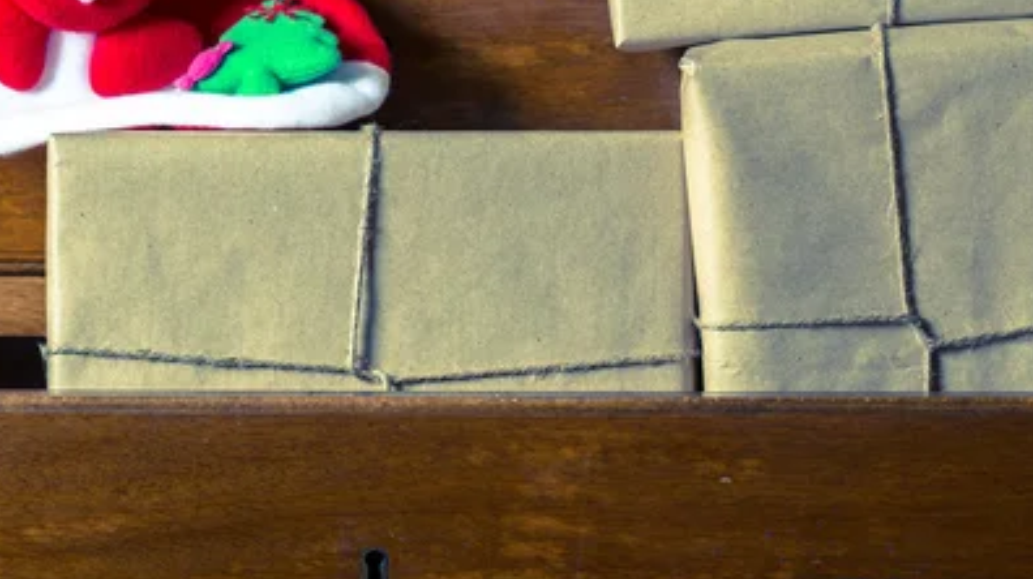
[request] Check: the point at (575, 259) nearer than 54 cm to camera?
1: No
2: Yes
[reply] 1
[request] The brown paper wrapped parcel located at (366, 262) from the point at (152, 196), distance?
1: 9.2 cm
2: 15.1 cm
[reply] 1
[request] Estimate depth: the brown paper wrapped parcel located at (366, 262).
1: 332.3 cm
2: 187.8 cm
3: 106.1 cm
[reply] 3
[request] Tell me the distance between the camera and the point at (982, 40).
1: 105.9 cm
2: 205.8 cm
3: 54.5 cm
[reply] 1
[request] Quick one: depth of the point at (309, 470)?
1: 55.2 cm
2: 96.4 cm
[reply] 2
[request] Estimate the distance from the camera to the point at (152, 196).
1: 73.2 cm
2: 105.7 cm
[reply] 2
